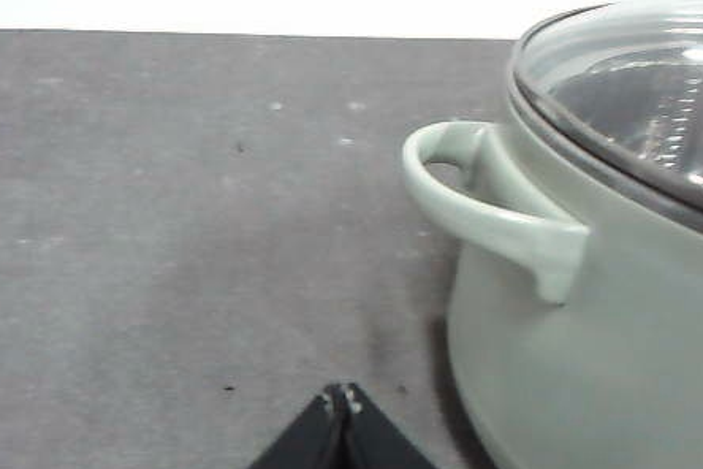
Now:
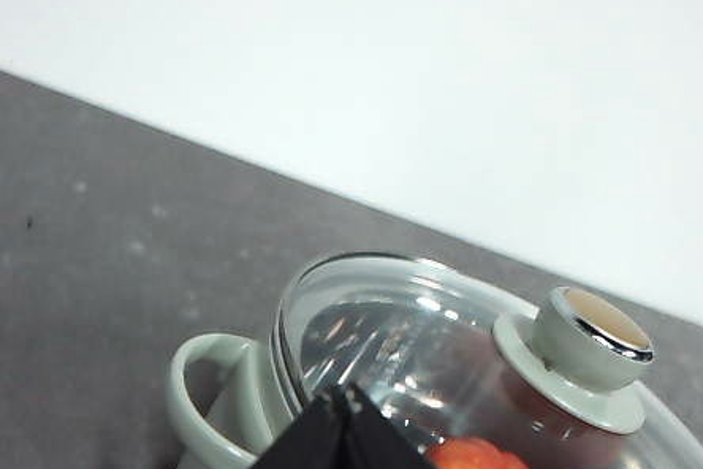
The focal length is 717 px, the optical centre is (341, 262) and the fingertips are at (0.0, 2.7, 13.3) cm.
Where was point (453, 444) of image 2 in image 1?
out of view
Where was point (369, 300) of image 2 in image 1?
[620, 66]
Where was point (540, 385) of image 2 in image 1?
out of view
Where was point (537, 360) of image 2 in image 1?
out of view
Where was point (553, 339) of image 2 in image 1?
out of view
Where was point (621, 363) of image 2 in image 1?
out of view
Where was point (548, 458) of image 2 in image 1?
out of view
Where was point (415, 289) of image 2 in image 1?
[677, 40]
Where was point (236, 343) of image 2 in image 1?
[471, 128]
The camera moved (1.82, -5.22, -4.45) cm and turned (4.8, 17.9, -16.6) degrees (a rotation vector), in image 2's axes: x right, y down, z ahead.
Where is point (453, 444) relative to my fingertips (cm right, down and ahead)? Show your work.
In image 1: out of view, so can't triangulate
Estimated depth ≈ 33.4 cm
Right of the camera = (x − centre x) × depth ÷ focal length = (453 − 341) × 33.4 ÷ 717 = 5.2 cm
Down from the camera = (y − centre y) × depth ÷ focal length = (444 − 262) × 33.4 ÷ 717 = 8.5 cm
From the fingertips = (right, down, depth) − fingertips = (5.2, 8.5, 33.4) − (0.0, 2.7, 13.3) = (5.2, 5.8, 20.1) cm
Would the fingertips close on that exact spot? no
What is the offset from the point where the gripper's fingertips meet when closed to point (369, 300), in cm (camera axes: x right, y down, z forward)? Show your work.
In image 1: (620, 66)
Lens distortion: small
Without the rotation = (620, 66) rotated by (-4.8, -17.9, 16.6) degrees = (415, 190)
Parallax in y = 190 − 300 = -110 px
Pixels from centre = 190 − 262 = -72 px
Depth = (focal length × move down − pixels from centre × move ahead) ÷ parallax = (717 × (-5.22) − (-72) × (-4.45)) ÷ (-110) = (-3742.74 − 320.4) ÷ (-110) = -4063.14 ÷ (-110) = 36.9 cm
Right of the camera = (x − centre x) × depth ÷ focal length = (369 − 341) × 36.9 ÷ 717 = 1.4 cm
Down from the camera = (y − centre y) × depth ÷ focal length = (300 − 262) × 36.9 ÷ 717 = 2.0 cm
From the fingertips = (right, down, depth) − fingertips = (1.4, 2.0, 36.9) − (0.0, 2.7, 13.3) = (1.4, -0.7, 23.6) cm
Would the fingertips close on that exact spot? no
